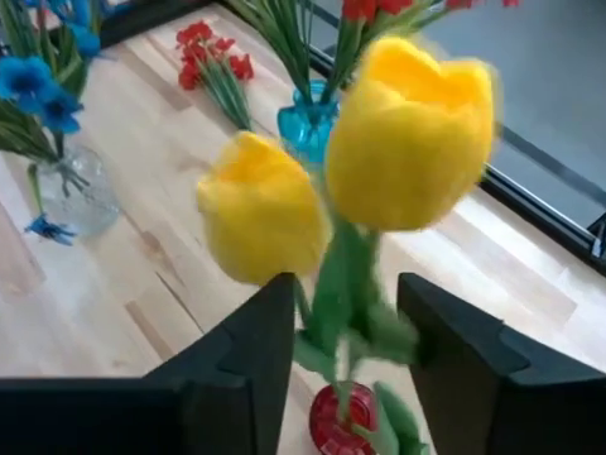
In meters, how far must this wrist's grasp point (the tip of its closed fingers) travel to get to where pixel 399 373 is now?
0.311

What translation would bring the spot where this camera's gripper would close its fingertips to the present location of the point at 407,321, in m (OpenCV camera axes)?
(0.010, 0.005, -0.012)

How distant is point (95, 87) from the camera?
2.015 feet

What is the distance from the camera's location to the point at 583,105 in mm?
1828

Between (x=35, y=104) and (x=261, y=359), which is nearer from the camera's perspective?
(x=261, y=359)

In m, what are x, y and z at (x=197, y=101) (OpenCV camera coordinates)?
(-0.150, -0.180, 0.593)

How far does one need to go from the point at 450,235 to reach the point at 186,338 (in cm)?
30.6

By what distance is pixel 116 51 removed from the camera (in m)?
0.663

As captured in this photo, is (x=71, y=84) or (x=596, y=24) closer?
(x=71, y=84)

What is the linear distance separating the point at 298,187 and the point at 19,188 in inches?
21.23

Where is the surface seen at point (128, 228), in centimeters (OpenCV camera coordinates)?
(-19.9, 0.1, 47.7)

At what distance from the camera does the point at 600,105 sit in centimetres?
182.6

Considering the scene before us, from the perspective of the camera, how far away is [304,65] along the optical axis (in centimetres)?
37.9

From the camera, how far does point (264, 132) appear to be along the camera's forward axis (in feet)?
1.831

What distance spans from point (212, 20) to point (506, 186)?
55.1 cm

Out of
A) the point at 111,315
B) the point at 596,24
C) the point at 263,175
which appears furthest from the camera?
the point at 596,24

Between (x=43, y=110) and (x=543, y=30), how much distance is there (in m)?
2.573

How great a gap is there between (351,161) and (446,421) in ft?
0.176

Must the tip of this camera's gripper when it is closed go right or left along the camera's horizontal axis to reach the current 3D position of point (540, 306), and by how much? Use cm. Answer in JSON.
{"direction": "right", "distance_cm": 23.5}

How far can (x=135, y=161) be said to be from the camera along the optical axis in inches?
20.97

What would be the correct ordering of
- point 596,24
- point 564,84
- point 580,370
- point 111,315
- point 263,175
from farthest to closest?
point 596,24, point 564,84, point 111,315, point 263,175, point 580,370

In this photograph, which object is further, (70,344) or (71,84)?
(70,344)

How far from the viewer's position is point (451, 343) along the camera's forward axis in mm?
74

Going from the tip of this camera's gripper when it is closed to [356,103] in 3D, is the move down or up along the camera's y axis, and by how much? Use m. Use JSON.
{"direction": "up", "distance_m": 0.041}

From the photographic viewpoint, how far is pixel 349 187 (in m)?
0.084

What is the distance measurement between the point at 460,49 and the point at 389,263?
6.560ft

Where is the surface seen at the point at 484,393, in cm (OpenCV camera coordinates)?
(2.9, 2.6, 6.3)
